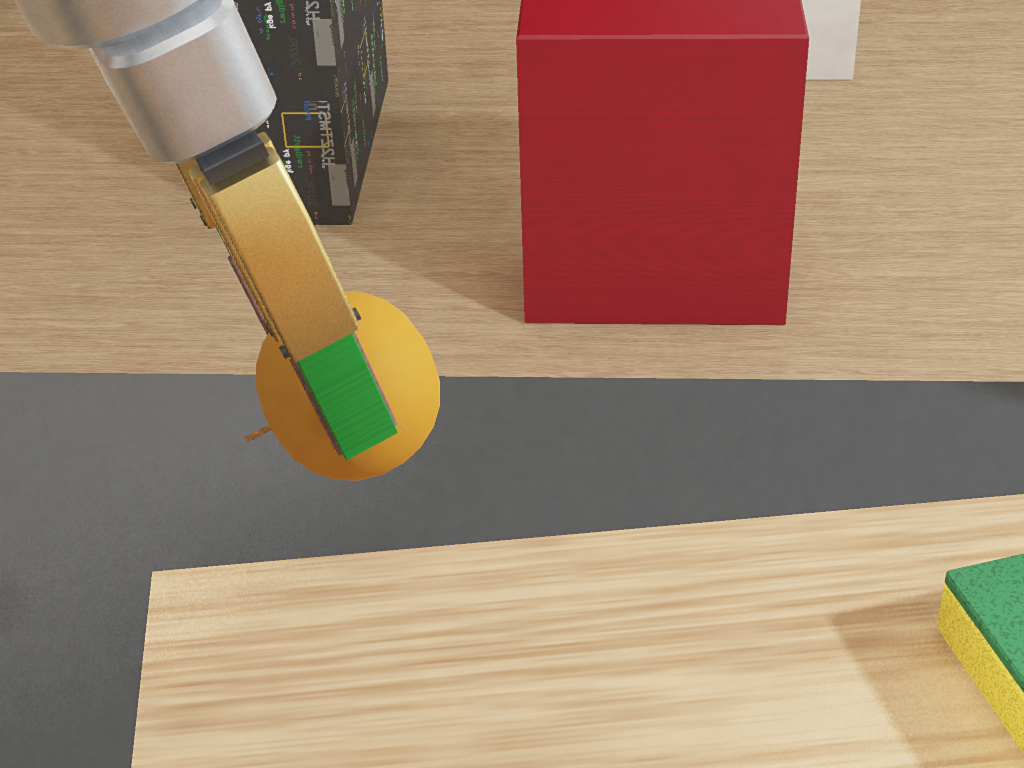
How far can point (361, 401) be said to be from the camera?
575 millimetres

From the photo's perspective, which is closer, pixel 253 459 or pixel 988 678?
pixel 988 678

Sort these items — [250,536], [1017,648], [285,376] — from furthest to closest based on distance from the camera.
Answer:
[250,536] → [1017,648] → [285,376]

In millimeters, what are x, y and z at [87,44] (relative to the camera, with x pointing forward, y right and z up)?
(494, -125, 100)

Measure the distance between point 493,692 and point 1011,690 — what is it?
0.679ft

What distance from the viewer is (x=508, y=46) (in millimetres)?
3129

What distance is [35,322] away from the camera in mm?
2431

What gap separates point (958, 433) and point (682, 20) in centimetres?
141.6

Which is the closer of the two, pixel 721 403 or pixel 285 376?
pixel 285 376

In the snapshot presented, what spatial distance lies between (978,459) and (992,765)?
19.2 cm

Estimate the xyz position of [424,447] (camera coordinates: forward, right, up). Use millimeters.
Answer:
(824, -43, -31)

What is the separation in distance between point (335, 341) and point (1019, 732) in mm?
318

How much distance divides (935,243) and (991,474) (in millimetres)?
1803

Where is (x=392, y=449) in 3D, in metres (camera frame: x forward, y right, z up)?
(0.608, -0.043, -0.024)

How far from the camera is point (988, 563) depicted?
2.287 feet

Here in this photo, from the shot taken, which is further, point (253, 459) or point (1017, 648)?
point (253, 459)

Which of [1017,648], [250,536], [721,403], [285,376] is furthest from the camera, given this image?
[721,403]

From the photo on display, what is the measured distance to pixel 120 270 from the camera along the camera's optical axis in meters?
2.538

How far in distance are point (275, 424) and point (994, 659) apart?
0.299 metres

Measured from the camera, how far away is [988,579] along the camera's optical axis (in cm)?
68.9

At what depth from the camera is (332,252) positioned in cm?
256.1

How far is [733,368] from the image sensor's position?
2290mm

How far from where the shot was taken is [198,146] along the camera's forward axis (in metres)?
0.505
